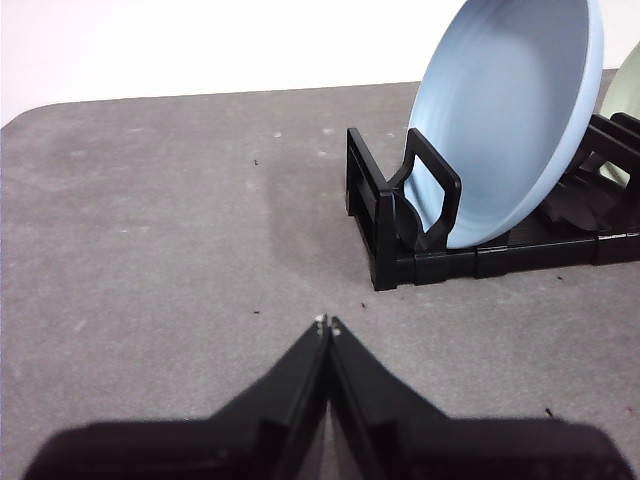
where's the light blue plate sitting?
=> It's standing in the black rack.
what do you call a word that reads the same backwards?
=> A palindrome.
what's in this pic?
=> A wrist or gripper camera view of a grey surface with a black rack holding a light blue plate and part of a pale one, with dark gripper fingers at the bottom.
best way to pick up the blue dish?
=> Grip the rim gently and lift straight up.
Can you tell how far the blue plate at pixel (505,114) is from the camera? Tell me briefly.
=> The distance between the lens and the blue plate at pixel (505,114) is 0.327 metres.
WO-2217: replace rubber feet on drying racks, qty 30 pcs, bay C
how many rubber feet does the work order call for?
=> It calls for 30 pcs.
